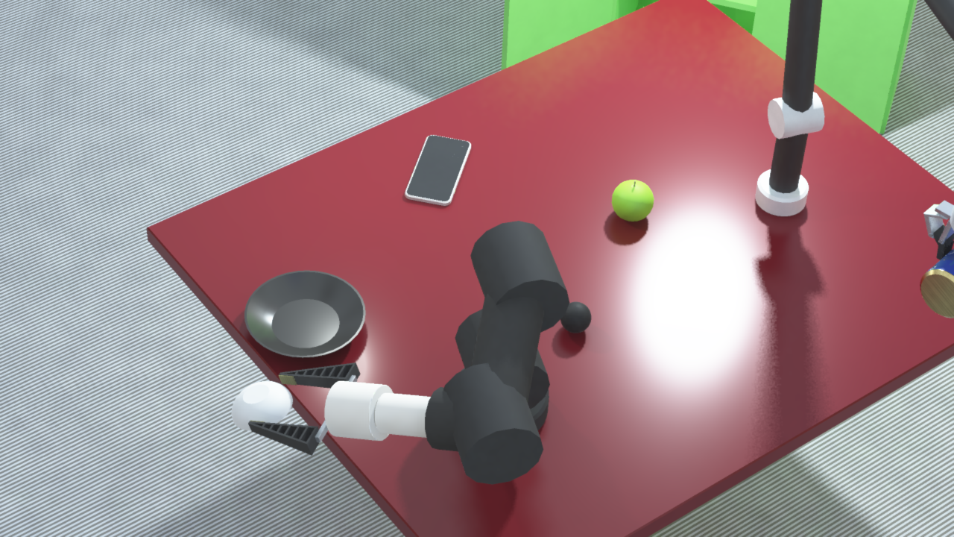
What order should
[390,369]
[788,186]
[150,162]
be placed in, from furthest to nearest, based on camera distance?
[150,162] → [788,186] → [390,369]

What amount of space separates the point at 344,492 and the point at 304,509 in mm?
74

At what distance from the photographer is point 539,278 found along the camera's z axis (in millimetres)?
2447

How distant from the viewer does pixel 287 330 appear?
2.763 m

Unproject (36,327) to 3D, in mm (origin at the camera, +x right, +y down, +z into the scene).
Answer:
(-782, 105, 3608)

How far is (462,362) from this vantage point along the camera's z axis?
8.975 ft

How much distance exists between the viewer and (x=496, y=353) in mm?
2417

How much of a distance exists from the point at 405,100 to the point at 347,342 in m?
1.430

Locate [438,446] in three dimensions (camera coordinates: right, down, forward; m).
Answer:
(-0.046, 0.212, 2.419)

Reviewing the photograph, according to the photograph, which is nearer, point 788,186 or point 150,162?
point 788,186

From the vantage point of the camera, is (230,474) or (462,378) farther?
(230,474)

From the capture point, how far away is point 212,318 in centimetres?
363.6

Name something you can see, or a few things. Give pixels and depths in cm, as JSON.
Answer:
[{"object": "phone", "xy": [438, 170], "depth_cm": 299.6}, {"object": "ball", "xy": [576, 318], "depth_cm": 275.0}]

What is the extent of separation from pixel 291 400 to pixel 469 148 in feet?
2.072

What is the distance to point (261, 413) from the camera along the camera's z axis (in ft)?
8.293

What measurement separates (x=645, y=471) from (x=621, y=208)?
0.460 m

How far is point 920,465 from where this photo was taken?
344.2cm

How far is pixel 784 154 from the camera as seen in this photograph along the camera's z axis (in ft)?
9.495
